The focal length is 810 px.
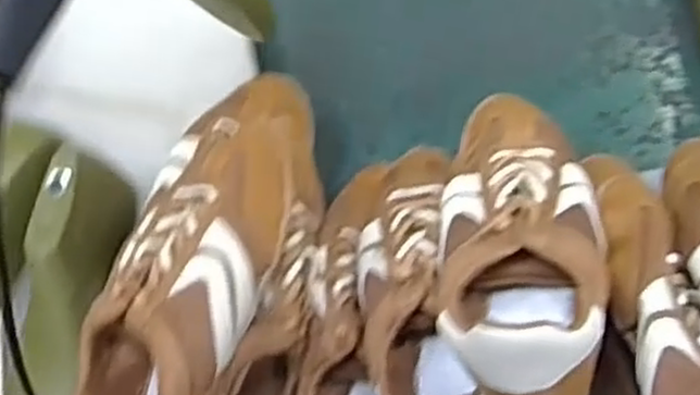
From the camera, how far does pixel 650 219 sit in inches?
18.86

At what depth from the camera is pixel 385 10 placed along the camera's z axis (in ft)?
2.333

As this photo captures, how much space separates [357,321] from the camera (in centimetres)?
55.0

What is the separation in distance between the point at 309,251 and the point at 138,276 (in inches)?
4.66

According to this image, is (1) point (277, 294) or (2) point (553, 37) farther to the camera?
(2) point (553, 37)

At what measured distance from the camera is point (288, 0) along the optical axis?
0.739 m

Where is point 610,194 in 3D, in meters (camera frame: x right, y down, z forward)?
(0.166, -0.002, 0.502)

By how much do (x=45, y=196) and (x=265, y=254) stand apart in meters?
0.168

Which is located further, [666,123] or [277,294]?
[666,123]

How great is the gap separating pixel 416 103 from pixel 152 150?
224 millimetres

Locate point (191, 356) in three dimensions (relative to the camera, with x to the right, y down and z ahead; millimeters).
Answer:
(-94, 97, 496)

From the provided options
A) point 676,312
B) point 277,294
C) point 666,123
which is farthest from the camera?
point 666,123

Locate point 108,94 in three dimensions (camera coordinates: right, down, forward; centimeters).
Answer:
(-19.0, -8.0, 68.4)

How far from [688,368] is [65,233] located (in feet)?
1.378

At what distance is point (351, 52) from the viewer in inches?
28.53

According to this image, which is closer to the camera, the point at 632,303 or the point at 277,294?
the point at 632,303

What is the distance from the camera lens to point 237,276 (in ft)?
1.698

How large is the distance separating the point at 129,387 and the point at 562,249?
29.9cm

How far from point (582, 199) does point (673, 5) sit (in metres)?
0.311

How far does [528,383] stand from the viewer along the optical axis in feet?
1.376

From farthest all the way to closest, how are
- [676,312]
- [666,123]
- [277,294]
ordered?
[666,123]
[277,294]
[676,312]

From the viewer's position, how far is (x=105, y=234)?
2.062 ft

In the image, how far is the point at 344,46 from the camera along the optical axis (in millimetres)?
726
